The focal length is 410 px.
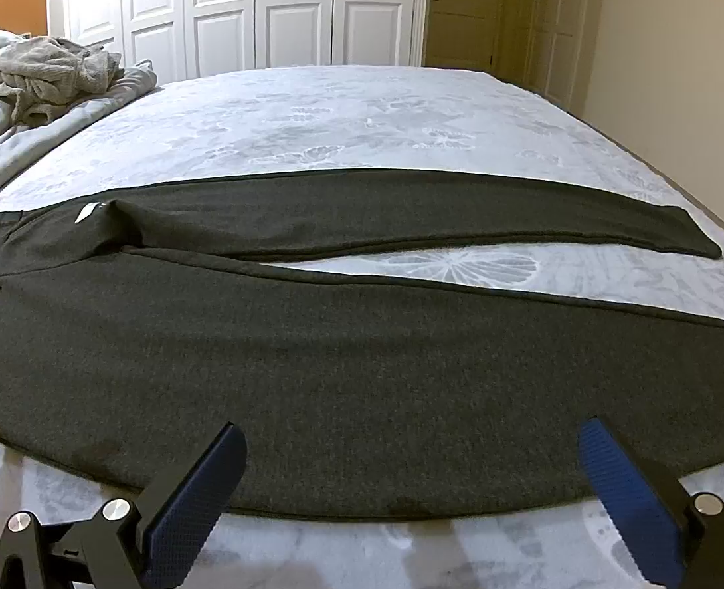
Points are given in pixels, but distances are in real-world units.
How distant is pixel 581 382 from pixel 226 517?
0.193m

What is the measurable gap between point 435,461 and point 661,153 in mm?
2204

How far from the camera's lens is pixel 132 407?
0.619 ft

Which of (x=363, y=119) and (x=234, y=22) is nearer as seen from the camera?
(x=363, y=119)

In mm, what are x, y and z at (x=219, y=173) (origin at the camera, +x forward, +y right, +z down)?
(471, -179, -148)

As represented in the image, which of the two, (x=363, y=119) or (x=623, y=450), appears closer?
(x=623, y=450)

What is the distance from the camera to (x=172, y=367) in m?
0.213

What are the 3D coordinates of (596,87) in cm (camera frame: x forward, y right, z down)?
(209.4, 147.2, -136.9)

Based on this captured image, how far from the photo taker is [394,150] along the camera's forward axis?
0.514 meters

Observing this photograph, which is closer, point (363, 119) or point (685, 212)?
point (685, 212)

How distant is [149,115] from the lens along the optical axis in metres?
0.865

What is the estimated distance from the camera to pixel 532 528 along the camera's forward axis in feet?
0.461

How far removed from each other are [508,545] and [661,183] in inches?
23.29

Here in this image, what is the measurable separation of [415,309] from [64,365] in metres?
0.231

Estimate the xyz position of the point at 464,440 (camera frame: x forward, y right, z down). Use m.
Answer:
(0.178, 0.047, 0.068)

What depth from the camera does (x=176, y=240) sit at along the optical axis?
318 mm

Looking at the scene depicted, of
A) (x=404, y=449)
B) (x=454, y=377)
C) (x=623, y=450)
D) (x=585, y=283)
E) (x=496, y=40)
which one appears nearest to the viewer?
(x=623, y=450)

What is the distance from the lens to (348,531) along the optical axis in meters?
0.148

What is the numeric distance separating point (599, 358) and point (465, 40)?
4.047 metres

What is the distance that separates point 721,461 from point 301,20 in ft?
7.516

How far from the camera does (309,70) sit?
49.87 inches

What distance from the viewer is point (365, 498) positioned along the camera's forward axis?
158mm

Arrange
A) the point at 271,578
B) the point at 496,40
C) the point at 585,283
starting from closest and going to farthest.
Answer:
the point at 271,578 < the point at 585,283 < the point at 496,40
